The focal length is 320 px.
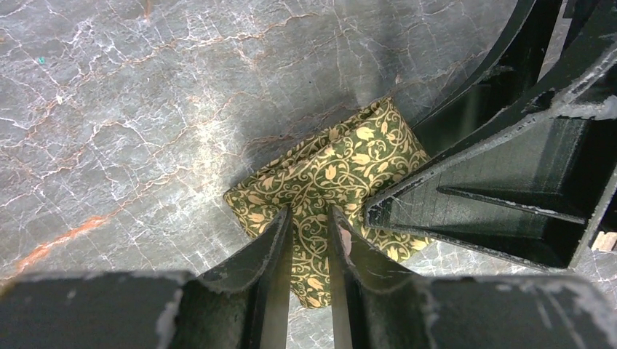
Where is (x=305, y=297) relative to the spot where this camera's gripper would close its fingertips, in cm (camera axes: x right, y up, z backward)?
(-0.2, -4.3, -0.9)

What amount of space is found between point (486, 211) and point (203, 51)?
0.152 m

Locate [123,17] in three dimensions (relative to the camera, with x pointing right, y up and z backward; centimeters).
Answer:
(-9.1, 7.5, -14.9)

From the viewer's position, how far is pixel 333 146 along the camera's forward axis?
0.136 meters

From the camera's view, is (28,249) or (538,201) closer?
(538,201)

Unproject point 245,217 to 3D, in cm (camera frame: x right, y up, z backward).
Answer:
(-3.3, -2.0, -15.2)

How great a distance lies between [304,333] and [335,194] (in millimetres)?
115

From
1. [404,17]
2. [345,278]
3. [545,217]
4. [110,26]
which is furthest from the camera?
[404,17]

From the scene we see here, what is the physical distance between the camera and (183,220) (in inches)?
6.93

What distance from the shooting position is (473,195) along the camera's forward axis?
126 millimetres

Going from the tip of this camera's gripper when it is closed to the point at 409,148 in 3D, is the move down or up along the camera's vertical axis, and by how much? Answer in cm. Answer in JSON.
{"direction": "up", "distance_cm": 3.1}

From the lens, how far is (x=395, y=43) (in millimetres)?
172

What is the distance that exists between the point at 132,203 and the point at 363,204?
4.87 inches

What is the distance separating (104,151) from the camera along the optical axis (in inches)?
6.34

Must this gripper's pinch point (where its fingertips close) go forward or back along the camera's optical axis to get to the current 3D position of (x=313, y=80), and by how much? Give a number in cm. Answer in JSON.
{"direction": "forward", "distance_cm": 2.0}

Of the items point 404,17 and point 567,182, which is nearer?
point 567,182

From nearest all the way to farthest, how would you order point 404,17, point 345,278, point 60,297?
point 60,297, point 345,278, point 404,17

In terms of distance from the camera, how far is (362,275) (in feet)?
0.241

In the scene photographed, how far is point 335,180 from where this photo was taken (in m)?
0.141

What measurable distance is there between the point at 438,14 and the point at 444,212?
11.2 centimetres

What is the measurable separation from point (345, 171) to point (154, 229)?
4.47 inches

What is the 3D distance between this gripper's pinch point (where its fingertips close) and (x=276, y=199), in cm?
1.7

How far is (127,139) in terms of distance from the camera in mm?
162

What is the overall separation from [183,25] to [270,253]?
0.415 feet

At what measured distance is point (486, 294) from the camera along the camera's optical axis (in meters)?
0.033

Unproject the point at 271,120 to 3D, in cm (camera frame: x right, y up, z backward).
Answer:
(-2.3, 3.0, -17.1)

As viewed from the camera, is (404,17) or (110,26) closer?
(110,26)
